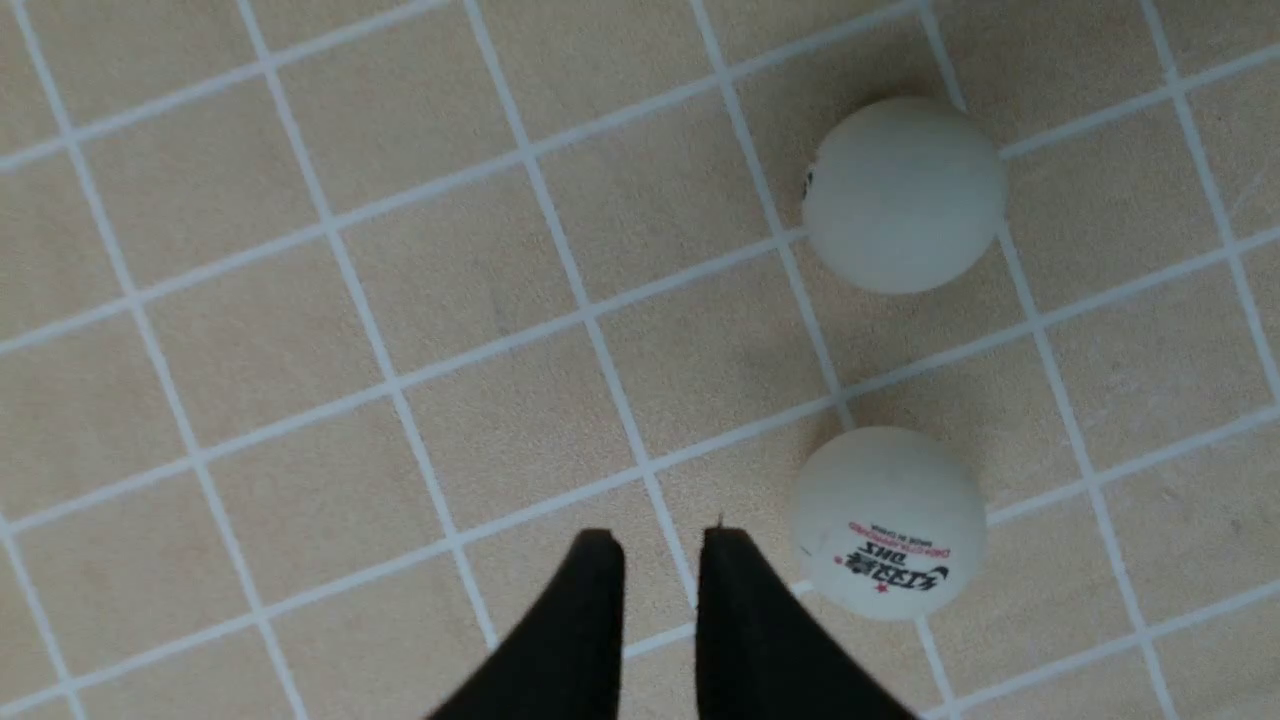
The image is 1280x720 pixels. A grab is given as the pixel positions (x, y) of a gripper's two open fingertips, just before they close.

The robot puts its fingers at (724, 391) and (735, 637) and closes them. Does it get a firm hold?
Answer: No

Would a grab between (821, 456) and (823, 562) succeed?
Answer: No

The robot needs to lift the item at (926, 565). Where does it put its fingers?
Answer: [[782, 612], [951, 397]]

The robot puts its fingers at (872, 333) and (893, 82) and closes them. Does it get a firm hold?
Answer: Yes

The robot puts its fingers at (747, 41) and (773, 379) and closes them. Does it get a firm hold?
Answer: No

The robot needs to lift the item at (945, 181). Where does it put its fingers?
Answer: [[819, 79], [935, 335]]

